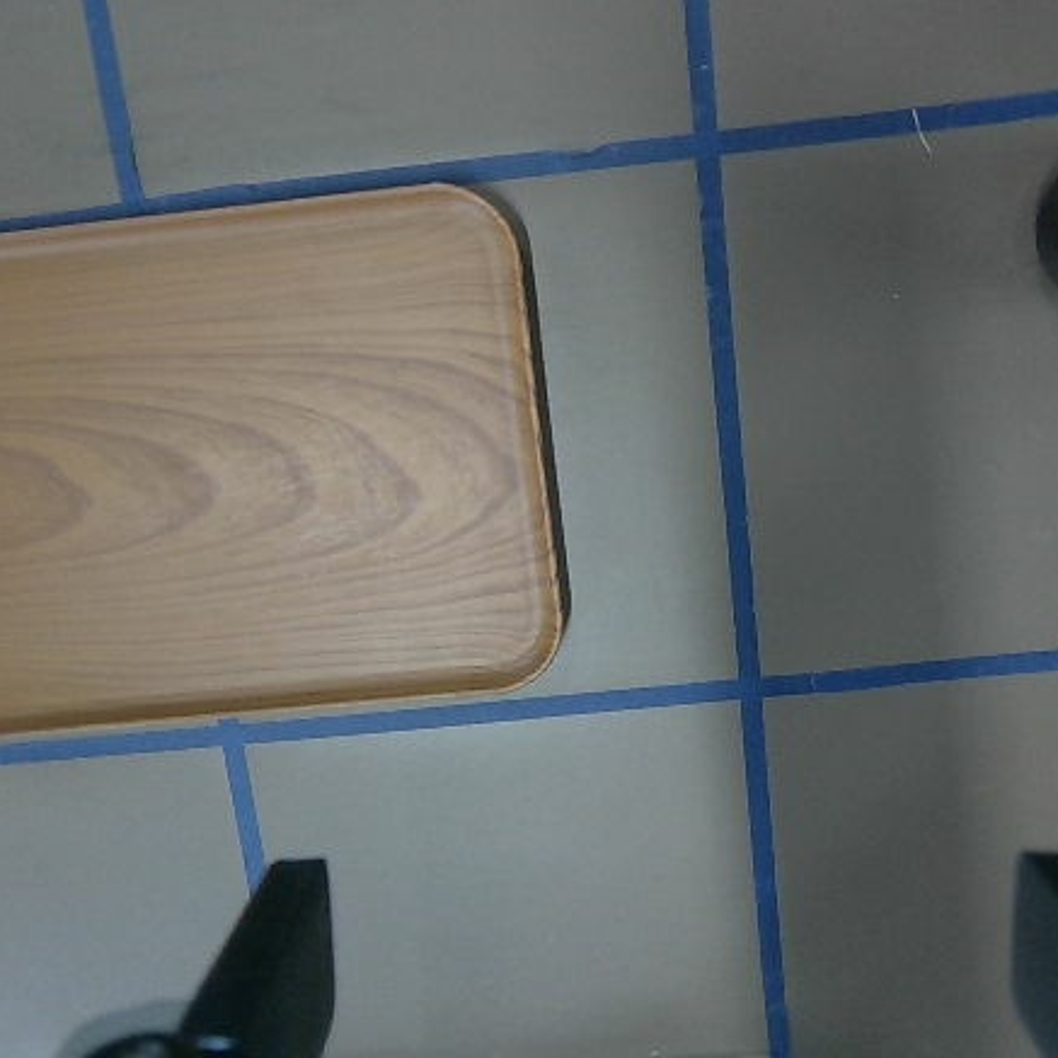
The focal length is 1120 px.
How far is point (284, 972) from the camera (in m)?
0.13
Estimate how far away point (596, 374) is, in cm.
48.1
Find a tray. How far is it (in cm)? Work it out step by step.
Pixel: (202, 463)
Edge pixels: (159, 219), (214, 710)
Size in the image = √((214 − 159)² + (710 − 219)²) = 494 px
Actual size ≈ 22.1 cm
Depth = focal length × actual size / size in the image = 1120 × 22.1 / 494 = 50.1 cm
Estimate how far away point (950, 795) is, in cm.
51.7
